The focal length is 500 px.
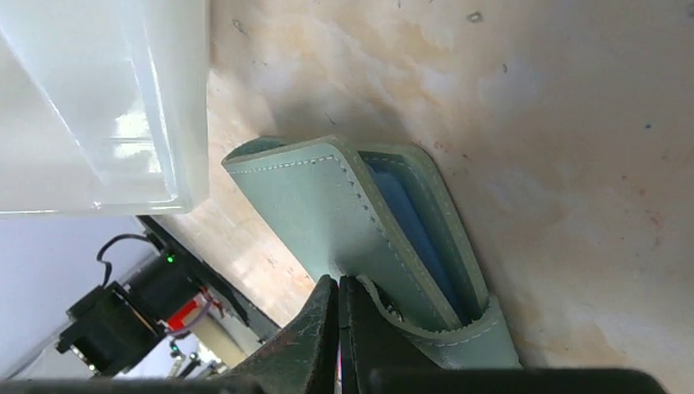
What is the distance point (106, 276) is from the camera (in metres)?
0.763

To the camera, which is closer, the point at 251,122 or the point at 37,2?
the point at 37,2

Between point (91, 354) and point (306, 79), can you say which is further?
point (91, 354)

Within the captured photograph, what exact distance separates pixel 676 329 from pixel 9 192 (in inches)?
5.97

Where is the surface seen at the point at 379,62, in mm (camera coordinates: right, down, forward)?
(6, -24, 90)

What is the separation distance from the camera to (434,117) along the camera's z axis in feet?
0.291

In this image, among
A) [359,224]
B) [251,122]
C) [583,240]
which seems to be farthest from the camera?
[251,122]

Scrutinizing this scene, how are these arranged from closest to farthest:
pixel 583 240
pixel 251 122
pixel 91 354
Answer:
pixel 583 240 < pixel 251 122 < pixel 91 354

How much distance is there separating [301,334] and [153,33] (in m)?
0.058

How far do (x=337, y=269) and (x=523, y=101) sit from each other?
8.2 centimetres

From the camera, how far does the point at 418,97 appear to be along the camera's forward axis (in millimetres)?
88

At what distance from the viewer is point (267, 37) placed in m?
0.112

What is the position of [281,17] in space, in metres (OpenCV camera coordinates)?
(-0.013, -0.036, 0.103)

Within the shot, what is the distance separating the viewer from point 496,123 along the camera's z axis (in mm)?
79

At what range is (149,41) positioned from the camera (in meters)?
0.070

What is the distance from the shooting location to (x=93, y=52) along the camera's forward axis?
7.2 cm

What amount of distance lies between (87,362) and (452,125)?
518 millimetres

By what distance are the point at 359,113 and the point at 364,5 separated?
28mm

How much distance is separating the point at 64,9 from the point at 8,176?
0.282 feet

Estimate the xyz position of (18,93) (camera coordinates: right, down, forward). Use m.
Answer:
(-0.090, -0.028, 0.138)

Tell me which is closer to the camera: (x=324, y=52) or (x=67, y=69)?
(x=67, y=69)

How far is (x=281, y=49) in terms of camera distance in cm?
11.1

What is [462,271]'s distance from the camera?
0.107 m
